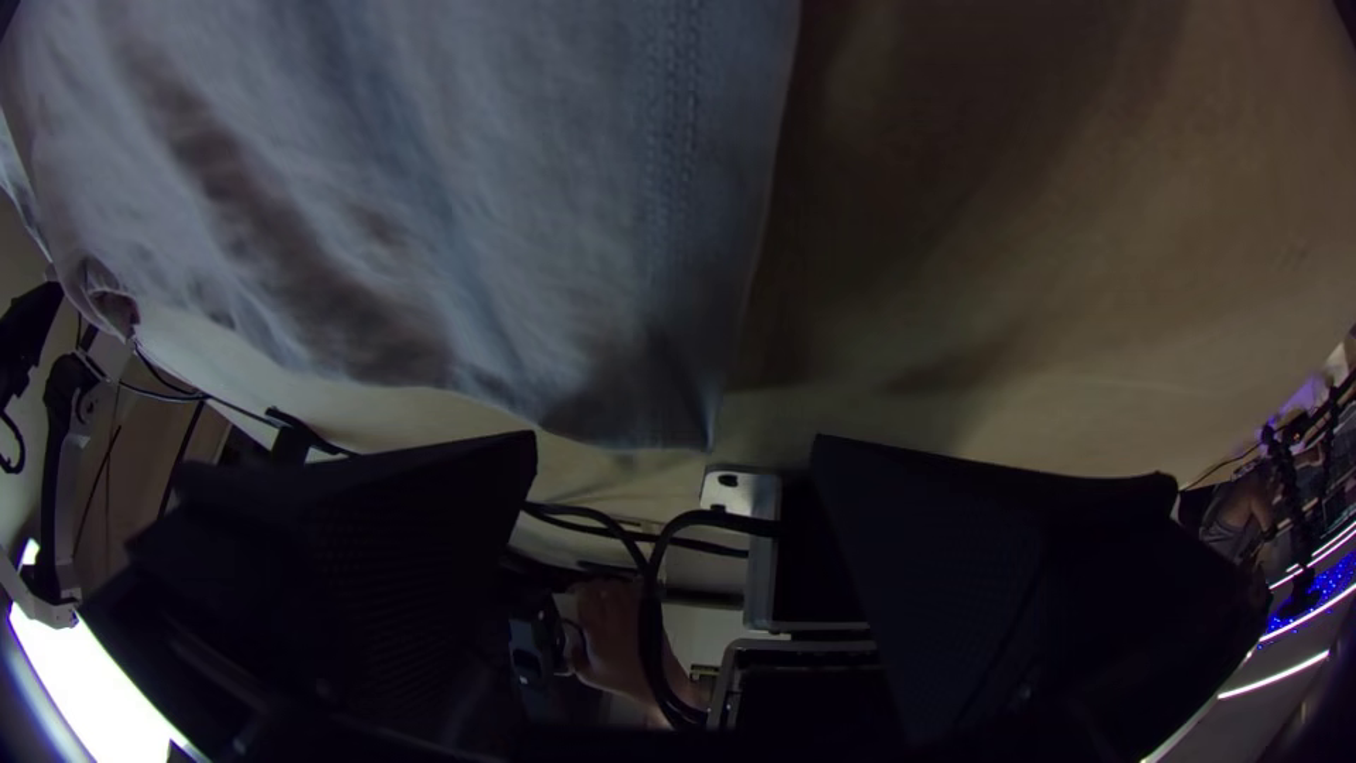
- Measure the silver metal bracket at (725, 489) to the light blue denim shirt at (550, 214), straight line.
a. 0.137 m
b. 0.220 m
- a.
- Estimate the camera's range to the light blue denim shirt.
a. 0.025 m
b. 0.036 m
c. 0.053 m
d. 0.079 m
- d.
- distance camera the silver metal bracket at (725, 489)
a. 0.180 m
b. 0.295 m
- a.
